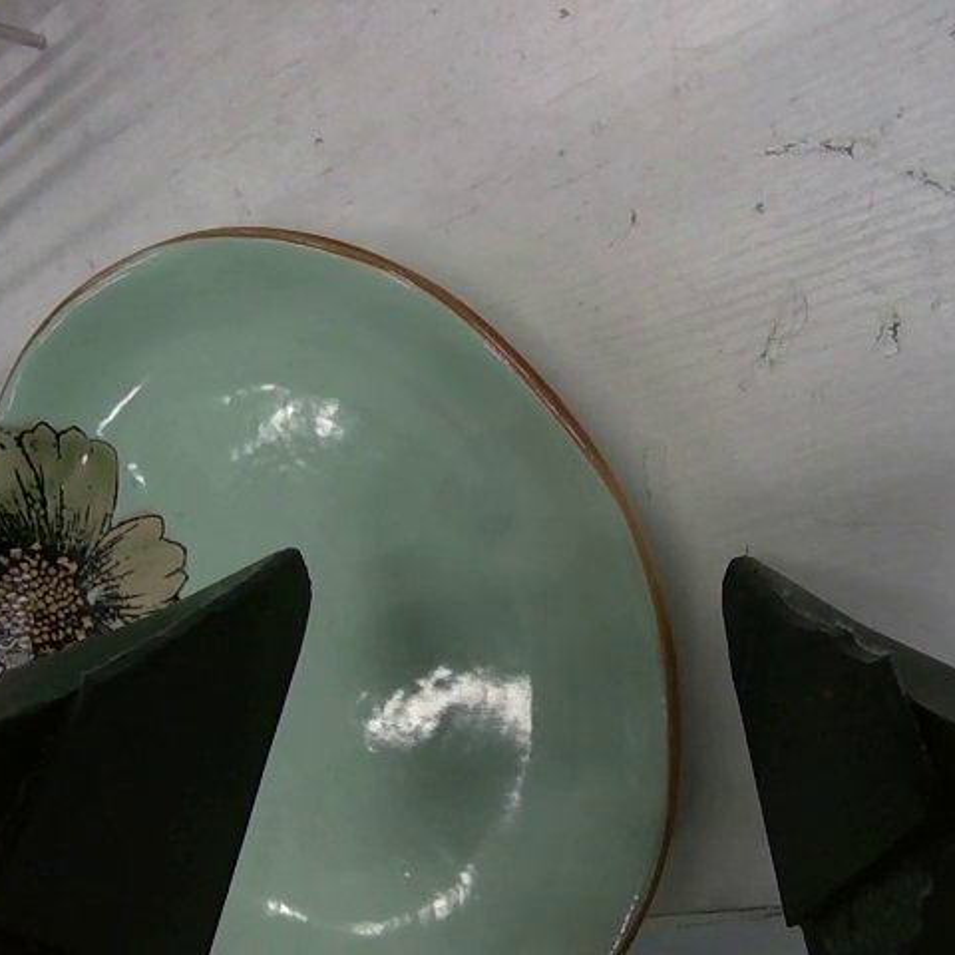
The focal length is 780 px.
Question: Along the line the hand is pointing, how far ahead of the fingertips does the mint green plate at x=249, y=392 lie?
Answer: 2.3 inches

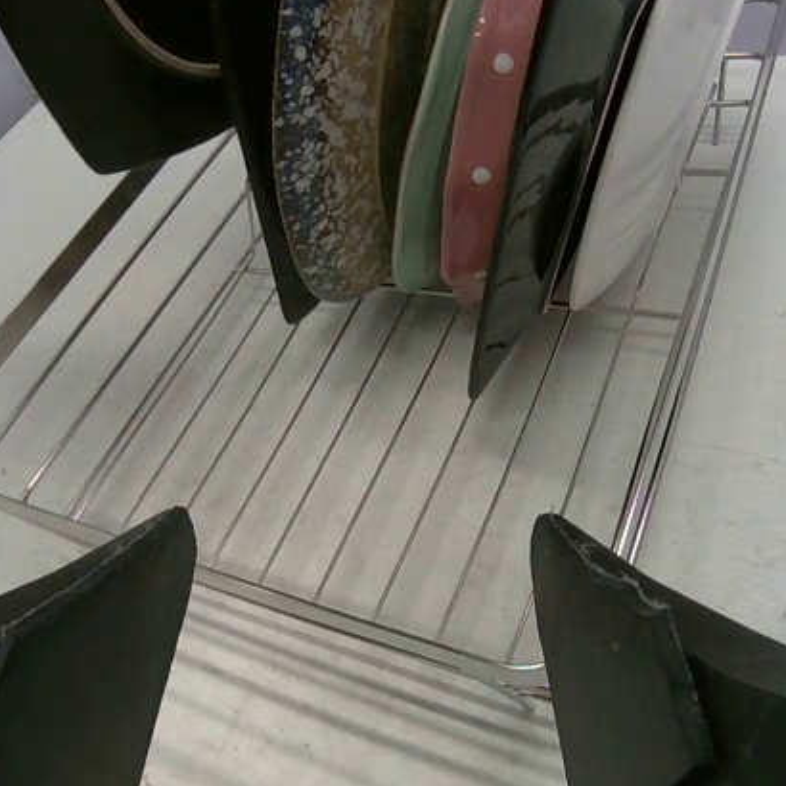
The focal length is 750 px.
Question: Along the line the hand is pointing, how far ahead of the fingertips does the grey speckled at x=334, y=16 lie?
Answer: 6.9 inches

